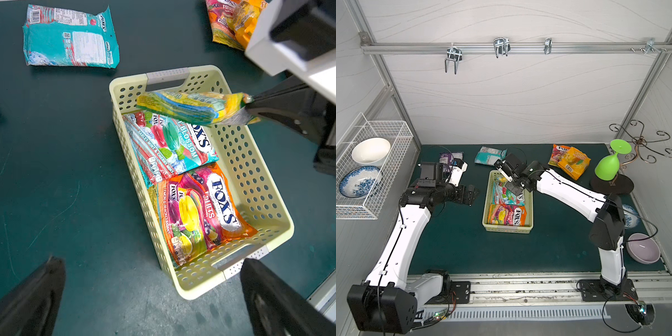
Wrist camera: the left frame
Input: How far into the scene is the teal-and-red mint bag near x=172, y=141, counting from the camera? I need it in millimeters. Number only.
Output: 342
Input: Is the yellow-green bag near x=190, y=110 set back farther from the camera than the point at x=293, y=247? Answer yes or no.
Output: no
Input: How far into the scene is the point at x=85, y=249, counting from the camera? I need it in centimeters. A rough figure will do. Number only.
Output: 27
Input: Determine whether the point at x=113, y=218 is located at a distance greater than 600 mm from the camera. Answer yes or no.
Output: no
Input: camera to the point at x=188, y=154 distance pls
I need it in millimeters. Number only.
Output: 344
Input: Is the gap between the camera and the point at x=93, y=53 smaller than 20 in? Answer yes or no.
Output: yes
